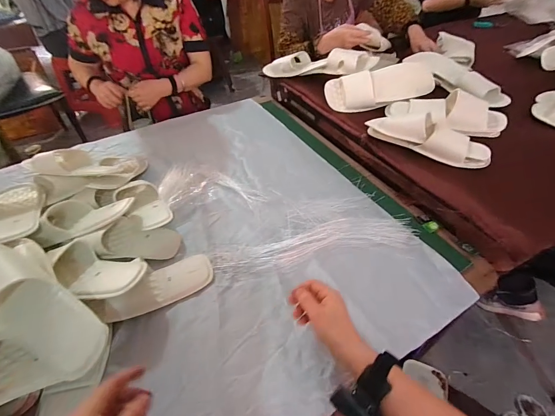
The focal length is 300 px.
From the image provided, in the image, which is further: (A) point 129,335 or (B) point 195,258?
(B) point 195,258

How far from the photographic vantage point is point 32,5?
174.7cm

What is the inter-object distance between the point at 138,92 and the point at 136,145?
203mm

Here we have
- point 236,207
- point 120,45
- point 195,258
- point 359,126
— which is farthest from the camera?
point 120,45

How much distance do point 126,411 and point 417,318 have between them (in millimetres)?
464

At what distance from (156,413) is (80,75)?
1134mm

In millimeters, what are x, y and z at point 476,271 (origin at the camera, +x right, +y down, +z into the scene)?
(401, 128, 601)

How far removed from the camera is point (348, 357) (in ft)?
1.368

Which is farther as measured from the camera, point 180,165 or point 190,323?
point 180,165

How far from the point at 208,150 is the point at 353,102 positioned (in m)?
0.500

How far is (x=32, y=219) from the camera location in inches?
22.60

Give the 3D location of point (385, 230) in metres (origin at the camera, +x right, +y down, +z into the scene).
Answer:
(0.241, 0.051, 0.666)

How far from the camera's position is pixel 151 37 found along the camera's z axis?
1.031 meters

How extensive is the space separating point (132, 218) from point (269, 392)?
0.448 metres

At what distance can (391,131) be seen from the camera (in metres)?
0.708

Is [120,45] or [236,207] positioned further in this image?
[120,45]

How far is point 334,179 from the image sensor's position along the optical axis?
79.3cm

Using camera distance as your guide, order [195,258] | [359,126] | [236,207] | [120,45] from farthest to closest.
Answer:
1. [120,45]
2. [359,126]
3. [236,207]
4. [195,258]

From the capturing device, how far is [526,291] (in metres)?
1.103

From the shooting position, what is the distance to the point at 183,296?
56.7 centimetres

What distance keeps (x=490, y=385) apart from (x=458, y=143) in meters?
0.902

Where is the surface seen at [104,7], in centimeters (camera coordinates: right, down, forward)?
(-55.6, -64.6, 95.8)

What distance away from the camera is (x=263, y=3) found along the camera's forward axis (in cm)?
145.8
